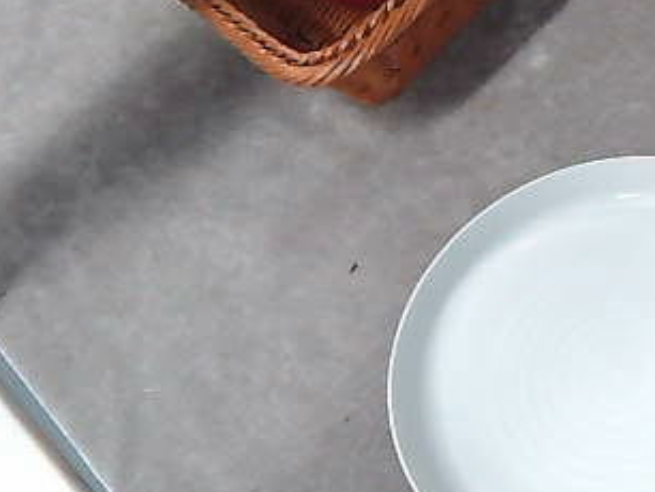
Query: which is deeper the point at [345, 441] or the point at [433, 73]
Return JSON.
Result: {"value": "point at [433, 73]"}
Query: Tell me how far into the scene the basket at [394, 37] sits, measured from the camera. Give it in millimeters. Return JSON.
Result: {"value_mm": 447}
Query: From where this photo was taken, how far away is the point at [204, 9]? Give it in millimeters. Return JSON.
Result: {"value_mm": 501}
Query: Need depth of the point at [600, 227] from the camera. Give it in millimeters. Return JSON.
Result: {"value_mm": 408}
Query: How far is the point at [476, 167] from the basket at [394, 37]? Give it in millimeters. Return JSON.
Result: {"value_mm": 70}
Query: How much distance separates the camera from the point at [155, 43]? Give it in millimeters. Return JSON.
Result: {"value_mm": 606}
